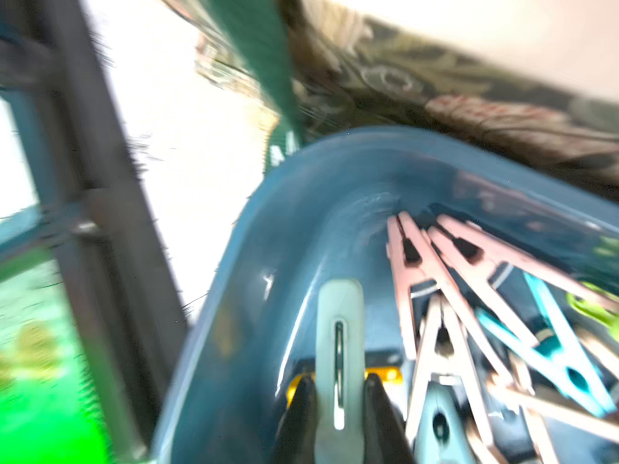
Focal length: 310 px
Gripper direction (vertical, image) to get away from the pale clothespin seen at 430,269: down.
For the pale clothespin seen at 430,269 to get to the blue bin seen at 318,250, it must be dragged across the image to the left.
